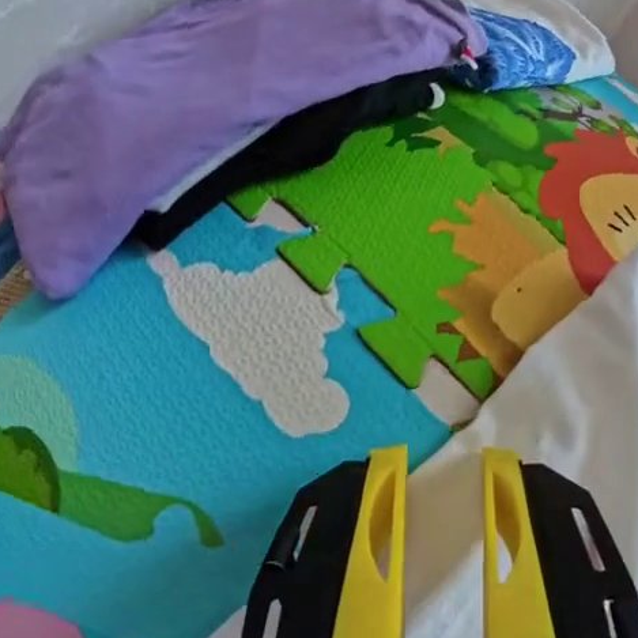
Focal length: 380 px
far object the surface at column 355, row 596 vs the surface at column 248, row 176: surface at column 248, row 176
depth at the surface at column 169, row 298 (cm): 24.2
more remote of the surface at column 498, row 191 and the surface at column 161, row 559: surface at column 498, row 191
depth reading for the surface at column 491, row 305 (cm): 23.9
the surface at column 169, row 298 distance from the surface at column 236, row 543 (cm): 14.7
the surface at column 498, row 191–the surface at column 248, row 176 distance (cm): 19.4
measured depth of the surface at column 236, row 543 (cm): 17.0
